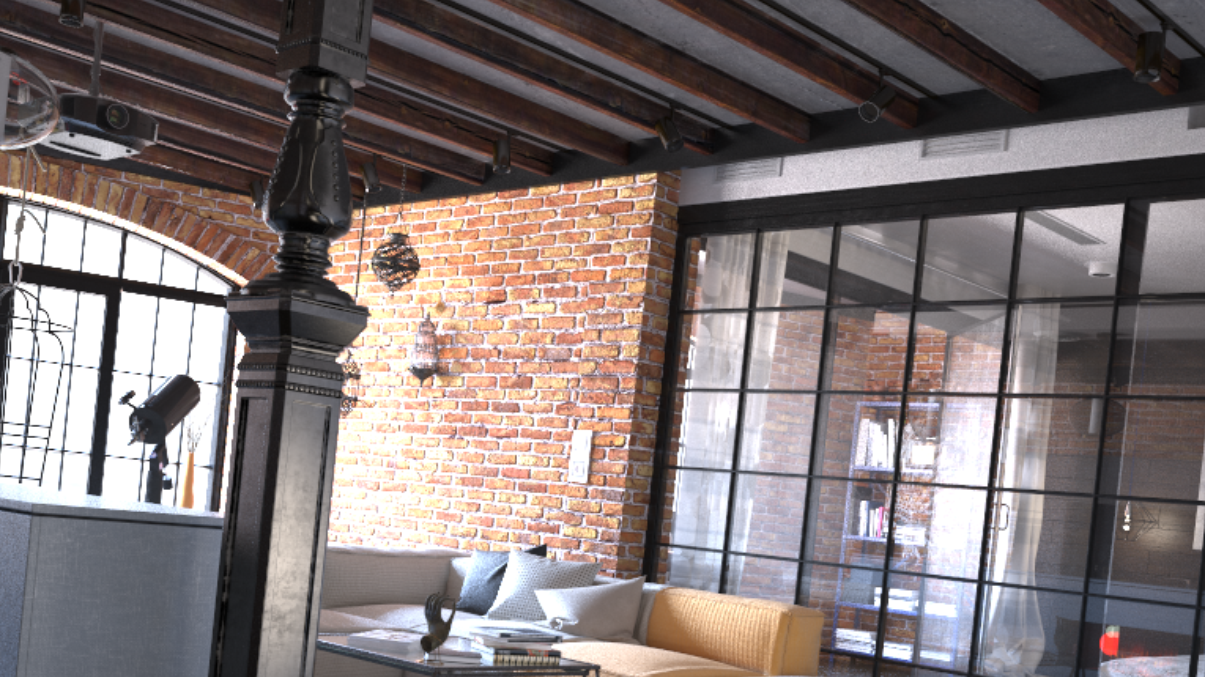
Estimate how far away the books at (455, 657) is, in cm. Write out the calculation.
Endpoints: (423, 654), (481, 660)
Real size ≈ 18.9 cm
Size in pixels = sqrt((481 - 423)^2 + (660 - 654)^2) = 58 px
Focal length ≈ 1400 px
Distance = focal length * real size / size in pixels = 1400 * 18.9 / 58 = 456.2 cm
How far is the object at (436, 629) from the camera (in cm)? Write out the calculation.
Endpoints: (442, 593), (434, 657)
Real size ≈ 20.2 cm
Size in pixels = sqrt((442 - 434)^2 + (657 - 593)^2) = 64 px
Distance = focal length * real size / size in pixels = 1400 * 20.2 / 64 = 441.9 cm
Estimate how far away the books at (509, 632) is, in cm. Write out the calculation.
Endpoints: (470, 630), (560, 634)
Real size ≈ 30.8 cm
Size in pixels = sqrt((560 - 470)^2 + (634 - 630)^2) = 90 px
Distance = focal length * real size / size in pixels = 1400 * 30.8 / 90 = 479.1 cm
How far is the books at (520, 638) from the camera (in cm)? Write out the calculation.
Endpoints: (470, 638), (559, 636)
Real size ≈ 30.4 cm
Size in pixels = sqrt((559 - 470)^2 + (638 - 636)^2) = 89 px
Distance = focal length * real size / size in pixels = 1400 * 30.4 / 89 = 478.2 cm
